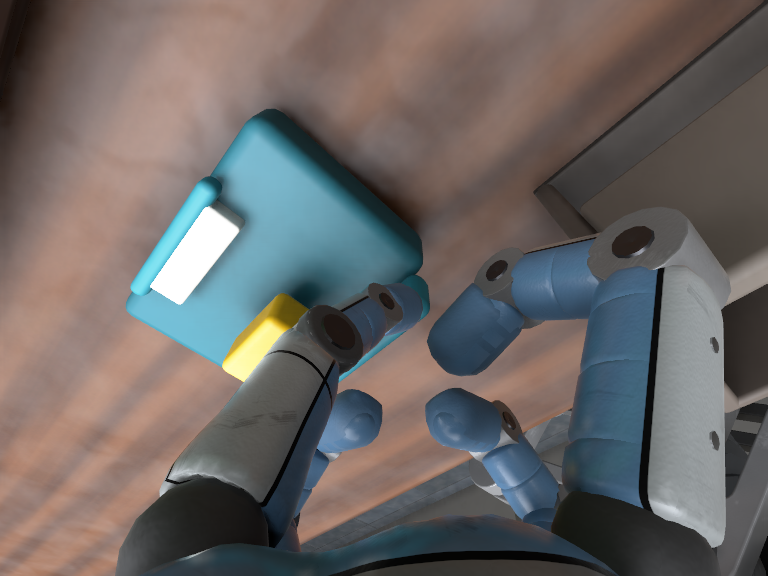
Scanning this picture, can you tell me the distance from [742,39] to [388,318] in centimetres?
14.1

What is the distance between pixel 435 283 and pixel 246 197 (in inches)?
3.57

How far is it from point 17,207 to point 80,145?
0.159 feet

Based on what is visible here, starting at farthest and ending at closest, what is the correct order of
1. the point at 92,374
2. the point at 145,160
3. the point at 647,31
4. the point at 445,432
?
the point at 92,374
the point at 145,160
the point at 647,31
the point at 445,432

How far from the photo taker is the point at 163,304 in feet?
0.522

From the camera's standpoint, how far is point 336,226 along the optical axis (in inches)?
5.34

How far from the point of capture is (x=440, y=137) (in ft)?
0.466

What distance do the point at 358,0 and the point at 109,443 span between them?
1.006ft

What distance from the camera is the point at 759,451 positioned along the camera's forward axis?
9.78 inches

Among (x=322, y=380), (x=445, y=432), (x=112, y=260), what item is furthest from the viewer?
(x=112, y=260)

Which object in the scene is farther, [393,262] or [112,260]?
[112,260]

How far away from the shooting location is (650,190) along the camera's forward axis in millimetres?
101

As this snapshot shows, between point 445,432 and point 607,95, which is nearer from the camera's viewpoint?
point 445,432

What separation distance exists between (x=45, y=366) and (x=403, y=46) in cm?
25.9

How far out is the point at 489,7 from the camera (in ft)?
0.392

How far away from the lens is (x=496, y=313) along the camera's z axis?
0.081 metres

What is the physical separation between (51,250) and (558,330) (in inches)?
9.71

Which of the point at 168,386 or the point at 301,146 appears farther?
the point at 168,386

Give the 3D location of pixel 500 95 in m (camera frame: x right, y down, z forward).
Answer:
(0.041, -0.068, 0.133)

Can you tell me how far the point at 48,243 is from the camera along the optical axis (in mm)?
175

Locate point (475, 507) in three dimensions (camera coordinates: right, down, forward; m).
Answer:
(0.366, 0.878, 1.518)

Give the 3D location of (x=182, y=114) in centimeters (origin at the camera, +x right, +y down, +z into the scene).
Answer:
(-7.5, -6.5, 14.1)

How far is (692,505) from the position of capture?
0.039 metres
